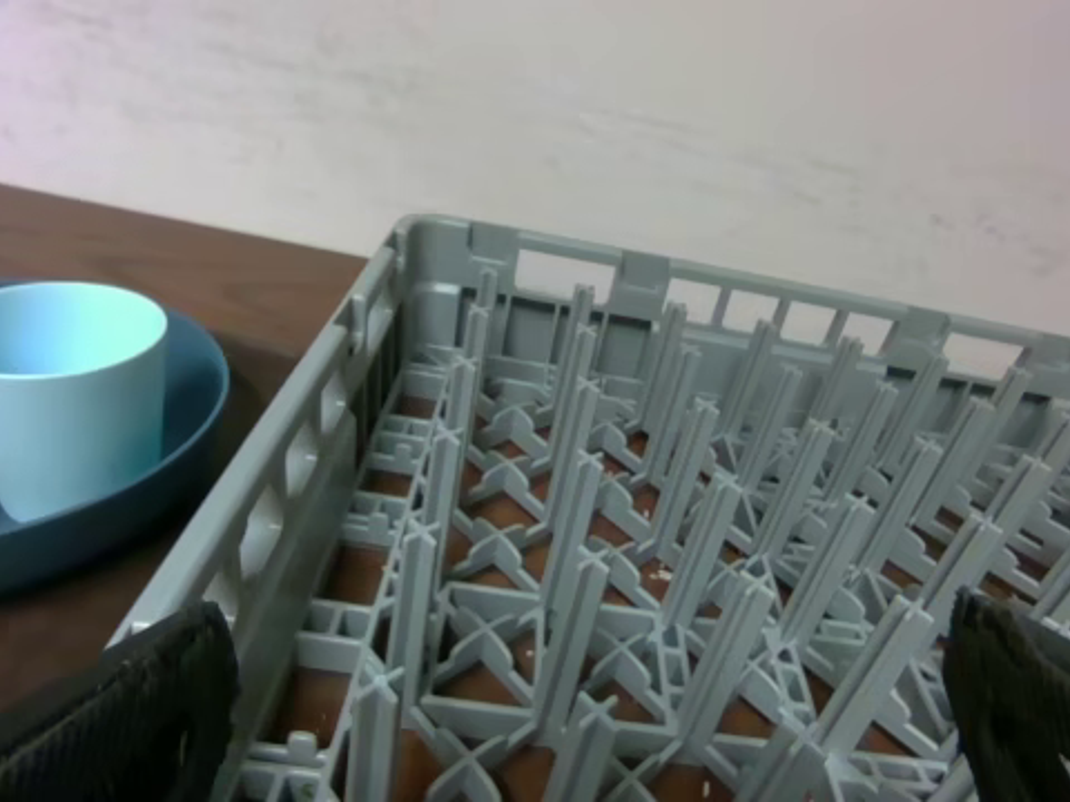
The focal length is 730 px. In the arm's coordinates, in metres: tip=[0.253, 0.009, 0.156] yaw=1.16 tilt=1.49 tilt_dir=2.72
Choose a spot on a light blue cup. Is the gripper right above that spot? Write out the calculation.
Light blue cup: at (41, 348)
Going straight down, the gripper lands: below the picture
Error right in the picture ≈ -0.207 m
Error up in the picture ≈ 0.197 m
Picture right, in the arm's axes = (cos(yaw), sin(yaw)) = (cos(1.16), sin(1.16)) = (0.399, 0.917)
Picture up, in the arm's axes = (-sin(yaw), cos(yaw)) = (-0.917, 0.399)
Move = error right × picture right + error up × picture up = -0.207 × (0.399, 0.917) + 0.197 × (-0.917, 0.399) = (-0.263, -0.111) m
Goal = tip + move = (0.253, 0.009) + (-0.263, -0.111) = (-0.010, -0.102) m
Length of the move = √((-0.263)² + (-0.111)²) = 0.285 m
Lined up (within 0.02 m)? 0.285 ≥ 0.02, so no
